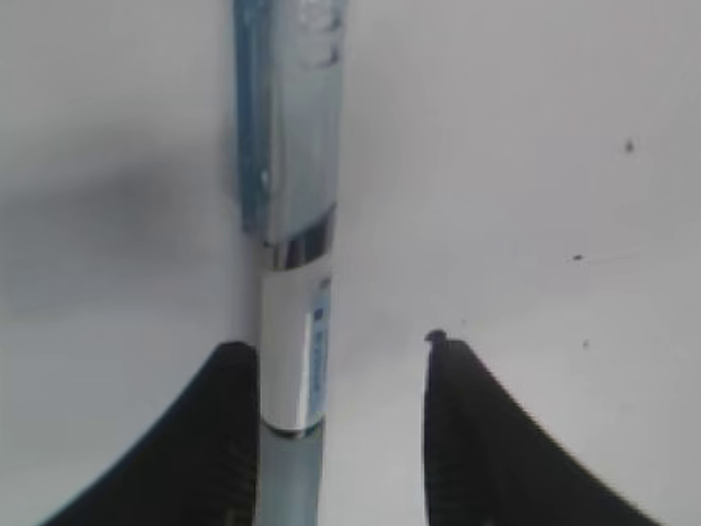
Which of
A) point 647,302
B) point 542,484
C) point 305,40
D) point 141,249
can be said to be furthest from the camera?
point 647,302

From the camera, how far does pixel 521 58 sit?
12.4 centimetres

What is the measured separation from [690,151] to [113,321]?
10.1 centimetres

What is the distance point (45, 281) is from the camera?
0.130 metres

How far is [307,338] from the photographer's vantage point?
133 mm

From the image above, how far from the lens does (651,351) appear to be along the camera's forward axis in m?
0.160

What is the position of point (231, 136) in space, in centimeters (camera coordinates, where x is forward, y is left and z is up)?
(12.2, 1.8, 1.9)

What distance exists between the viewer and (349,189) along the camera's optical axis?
13.0cm

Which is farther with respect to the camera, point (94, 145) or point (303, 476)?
point (303, 476)

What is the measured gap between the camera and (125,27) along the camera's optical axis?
111 millimetres

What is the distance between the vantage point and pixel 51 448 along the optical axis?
0.480 feet

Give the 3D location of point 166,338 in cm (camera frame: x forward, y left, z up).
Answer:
(13.9, 3.2, -1.3)

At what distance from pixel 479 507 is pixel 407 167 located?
58 mm

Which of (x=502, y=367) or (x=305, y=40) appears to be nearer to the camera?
(x=305, y=40)

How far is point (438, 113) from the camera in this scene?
0.415ft

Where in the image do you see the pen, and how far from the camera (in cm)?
(290, 248), 12.4 cm

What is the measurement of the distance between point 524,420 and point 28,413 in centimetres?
8.8

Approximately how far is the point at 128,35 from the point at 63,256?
0.038 meters
